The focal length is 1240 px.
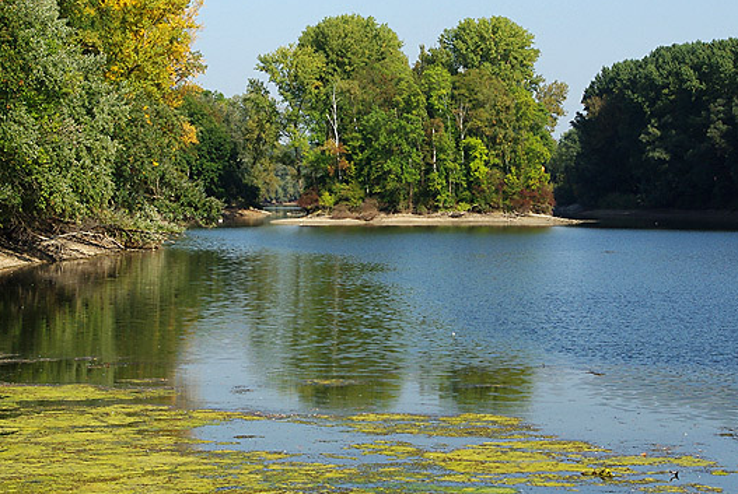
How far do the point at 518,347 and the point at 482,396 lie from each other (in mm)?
9462

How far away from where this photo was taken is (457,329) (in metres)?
41.5

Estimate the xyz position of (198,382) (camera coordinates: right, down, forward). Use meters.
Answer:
(-3.93, 3.13, 28.39)

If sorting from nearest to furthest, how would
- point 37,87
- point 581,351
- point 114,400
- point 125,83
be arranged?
1. point 114,400
2. point 581,351
3. point 37,87
4. point 125,83

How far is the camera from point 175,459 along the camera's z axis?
19.3 m

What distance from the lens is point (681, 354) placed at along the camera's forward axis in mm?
34966

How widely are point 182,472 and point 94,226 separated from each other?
5784 centimetres

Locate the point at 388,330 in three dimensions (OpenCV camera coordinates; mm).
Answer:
(641, 2762, 40617)

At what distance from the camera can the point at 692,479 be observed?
61.5 feet

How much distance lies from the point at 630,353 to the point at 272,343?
1037 centimetres

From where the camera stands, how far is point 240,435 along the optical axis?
21.8 m

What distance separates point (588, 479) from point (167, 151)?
58365 mm

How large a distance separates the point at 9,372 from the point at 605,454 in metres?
14.8

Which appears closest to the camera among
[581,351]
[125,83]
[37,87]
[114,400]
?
[114,400]

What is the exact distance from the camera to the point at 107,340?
1405 inches

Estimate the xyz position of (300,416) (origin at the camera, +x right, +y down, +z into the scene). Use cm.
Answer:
(-135, 333, 2428)

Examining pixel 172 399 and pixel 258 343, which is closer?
pixel 172 399

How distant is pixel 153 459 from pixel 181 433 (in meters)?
2.47

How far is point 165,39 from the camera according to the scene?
7811 centimetres

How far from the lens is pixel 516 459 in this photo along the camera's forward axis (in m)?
20.0

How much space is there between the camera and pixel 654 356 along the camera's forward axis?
114 ft

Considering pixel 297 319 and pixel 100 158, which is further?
pixel 100 158

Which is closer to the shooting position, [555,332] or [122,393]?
[122,393]
